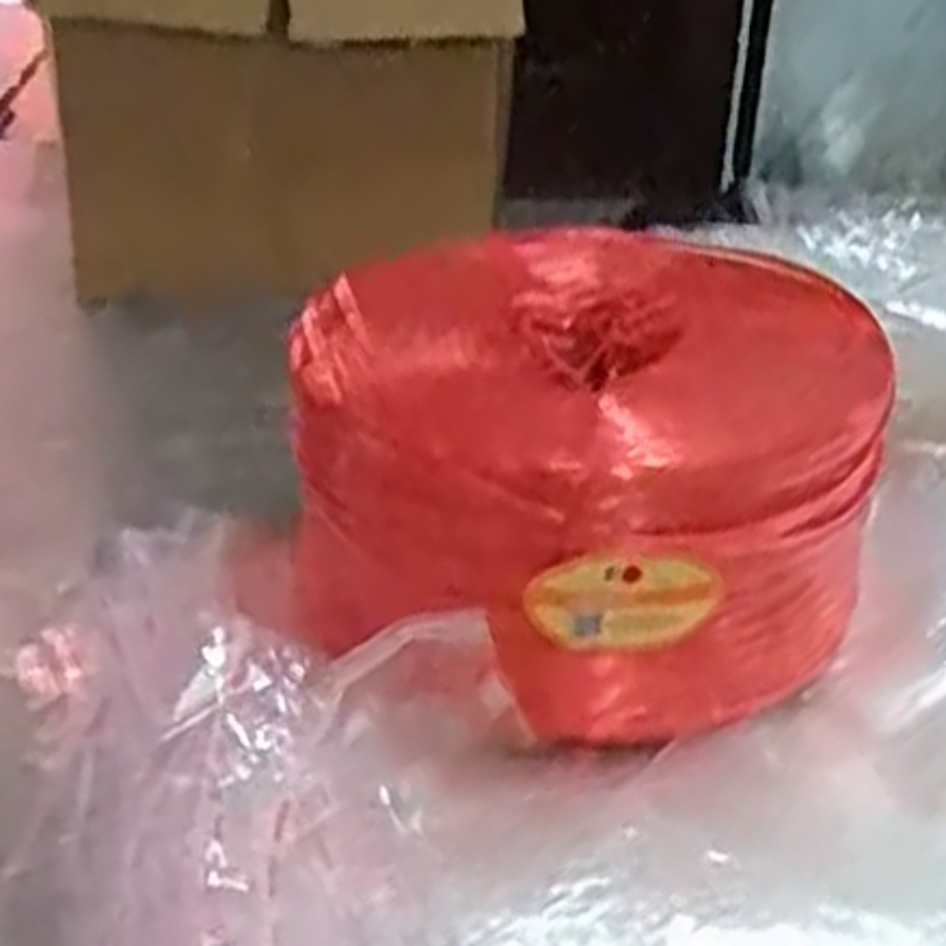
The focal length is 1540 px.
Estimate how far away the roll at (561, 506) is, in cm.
68.5
